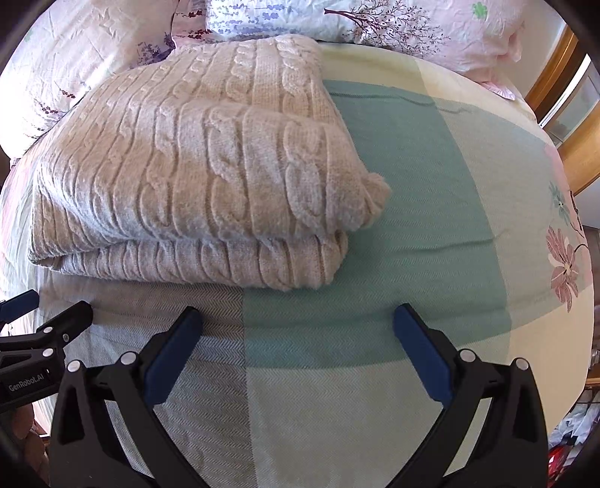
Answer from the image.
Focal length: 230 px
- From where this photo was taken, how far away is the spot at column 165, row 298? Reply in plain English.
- The distance between the lens and the spot at column 165, row 298 is 10.8 cm.
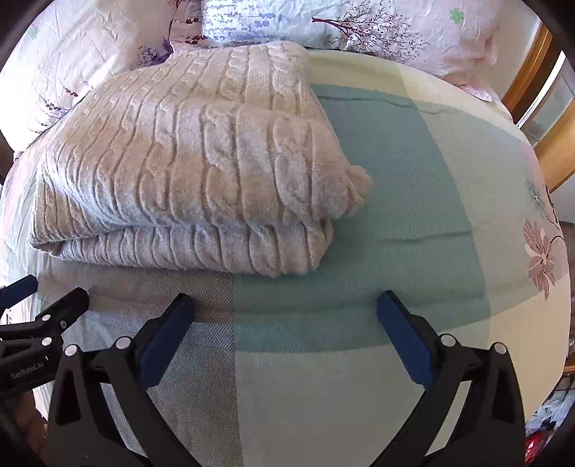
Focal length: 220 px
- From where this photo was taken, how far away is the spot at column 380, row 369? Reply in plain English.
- The distance between the lens and the spot at column 380, row 369 is 9.7 cm.
